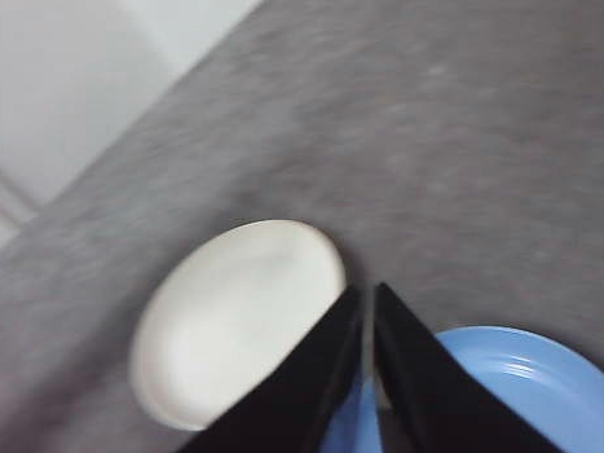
- my fingertips and the blue plate seen at (559, 392): how far apart? In cm, please. Return JSON.
- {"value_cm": 31.8}
